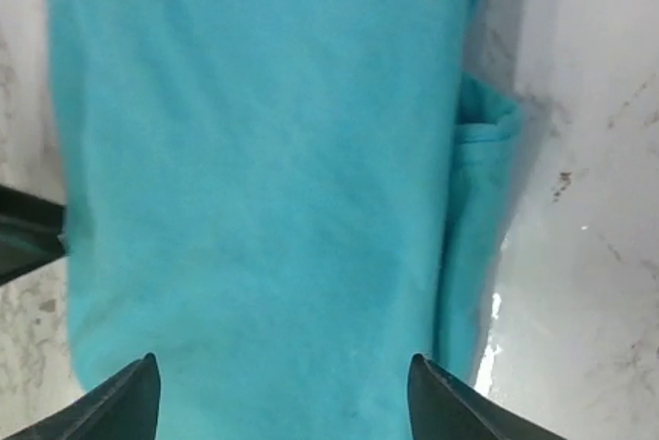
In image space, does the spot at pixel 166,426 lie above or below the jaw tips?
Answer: The spot at pixel 166,426 appears below the jaw tips in the image.
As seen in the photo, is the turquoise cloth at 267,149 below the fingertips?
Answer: No.
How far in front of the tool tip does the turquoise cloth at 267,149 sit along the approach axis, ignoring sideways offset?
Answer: Roughly 10.0 cm ahead of the tips.
